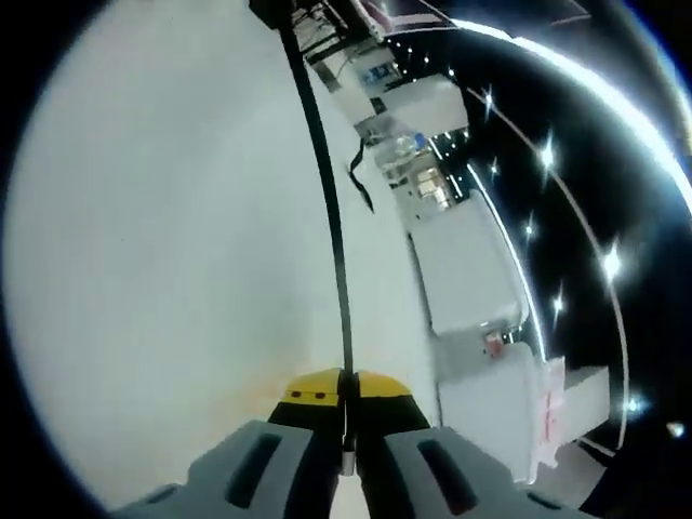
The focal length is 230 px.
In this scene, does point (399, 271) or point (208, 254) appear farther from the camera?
point (399, 271)

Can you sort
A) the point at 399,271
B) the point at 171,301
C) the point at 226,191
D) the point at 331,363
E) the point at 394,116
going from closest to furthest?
1. the point at 171,301
2. the point at 226,191
3. the point at 331,363
4. the point at 399,271
5. the point at 394,116

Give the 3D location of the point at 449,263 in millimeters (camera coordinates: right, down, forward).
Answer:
(266, 8, 619)

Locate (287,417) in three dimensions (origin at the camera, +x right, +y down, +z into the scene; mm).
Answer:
(-23, 52, 60)

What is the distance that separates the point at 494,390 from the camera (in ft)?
1.275

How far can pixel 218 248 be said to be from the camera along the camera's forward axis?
9.4 centimetres

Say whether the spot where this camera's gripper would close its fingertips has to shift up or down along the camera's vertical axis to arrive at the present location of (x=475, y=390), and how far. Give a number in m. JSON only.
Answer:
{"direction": "down", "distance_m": 0.248}

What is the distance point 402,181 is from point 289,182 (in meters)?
3.179

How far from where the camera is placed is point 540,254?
3.119 meters

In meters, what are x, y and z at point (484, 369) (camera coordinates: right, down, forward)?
(0.308, 0.262, 0.442)

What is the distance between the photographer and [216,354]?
7.5 cm

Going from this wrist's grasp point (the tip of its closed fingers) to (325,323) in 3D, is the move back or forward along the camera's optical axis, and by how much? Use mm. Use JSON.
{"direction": "forward", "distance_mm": 29}

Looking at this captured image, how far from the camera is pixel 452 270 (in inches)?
23.85

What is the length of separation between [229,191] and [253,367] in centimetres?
9.1

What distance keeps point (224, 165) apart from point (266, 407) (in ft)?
0.425

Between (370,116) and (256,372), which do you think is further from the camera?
(370,116)

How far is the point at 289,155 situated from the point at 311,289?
0.392 feet

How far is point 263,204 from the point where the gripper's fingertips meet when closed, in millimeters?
114

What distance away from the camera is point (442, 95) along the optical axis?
3.436 m

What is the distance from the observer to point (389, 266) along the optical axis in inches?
14.78

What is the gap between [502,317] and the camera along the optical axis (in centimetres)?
50.0

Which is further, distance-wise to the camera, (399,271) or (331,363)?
(399,271)

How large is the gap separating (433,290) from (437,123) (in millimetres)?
4788

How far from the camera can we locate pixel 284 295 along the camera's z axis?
5.03 inches

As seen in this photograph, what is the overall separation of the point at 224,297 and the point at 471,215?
2.263 ft

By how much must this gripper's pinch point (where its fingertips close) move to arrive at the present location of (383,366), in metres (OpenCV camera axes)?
(0.017, 0.058, 0.098)

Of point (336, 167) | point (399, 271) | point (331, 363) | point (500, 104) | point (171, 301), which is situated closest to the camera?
point (171, 301)
